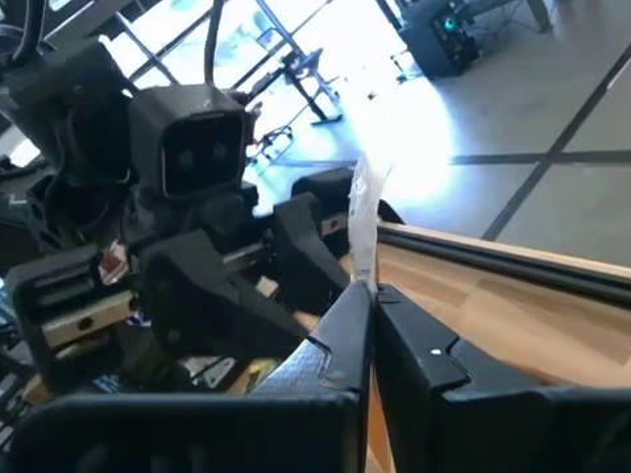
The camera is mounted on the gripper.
[request] Between point (464, 285) and the sachet at (364, 229), which is at greater depth?
[reply] point (464, 285)
[request] Between point (542, 237) and point (71, 139), which is at greater depth?
[reply] point (542, 237)
[request] Between point (439, 198) and point (256, 270), which is at greater depth?
[reply] point (439, 198)
[request] Between point (141, 123) and point (618, 445), which is at greater depth?
[reply] point (141, 123)
